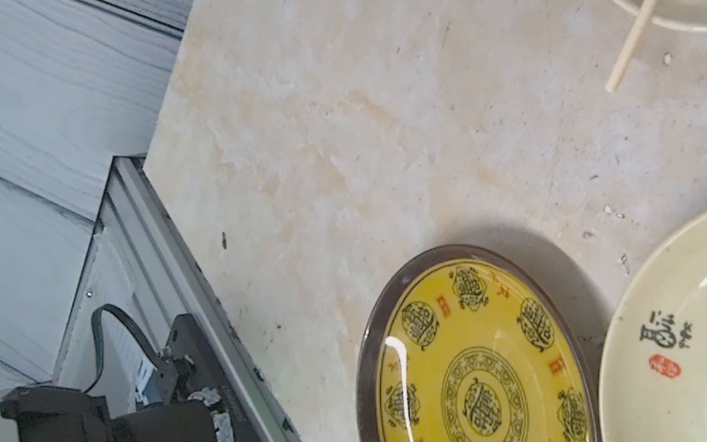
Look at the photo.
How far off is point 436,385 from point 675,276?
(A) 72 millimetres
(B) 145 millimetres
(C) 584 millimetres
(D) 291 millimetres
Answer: B
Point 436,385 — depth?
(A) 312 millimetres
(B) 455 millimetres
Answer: A
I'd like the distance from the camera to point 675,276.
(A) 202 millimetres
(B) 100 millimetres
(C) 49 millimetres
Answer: A
